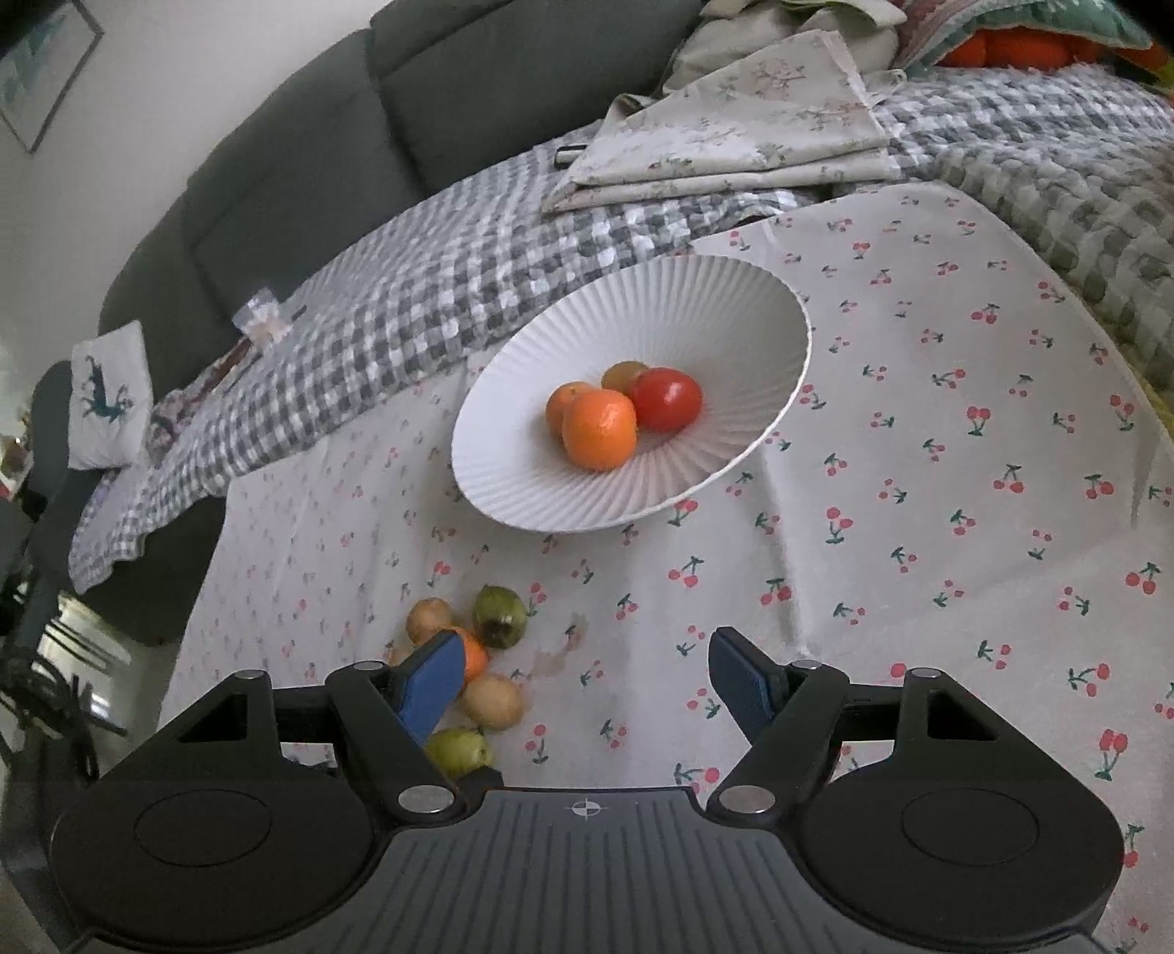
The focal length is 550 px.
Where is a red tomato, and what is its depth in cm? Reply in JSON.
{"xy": [666, 398], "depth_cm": 27.8}
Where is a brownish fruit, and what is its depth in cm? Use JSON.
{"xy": [622, 375], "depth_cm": 31.2}
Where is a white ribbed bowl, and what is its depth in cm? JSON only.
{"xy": [727, 309], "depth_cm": 30.4}
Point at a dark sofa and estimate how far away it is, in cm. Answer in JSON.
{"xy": [294, 162], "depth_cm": 81.2}
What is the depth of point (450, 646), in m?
0.118
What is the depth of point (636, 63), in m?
0.626
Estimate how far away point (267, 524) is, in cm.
50.4
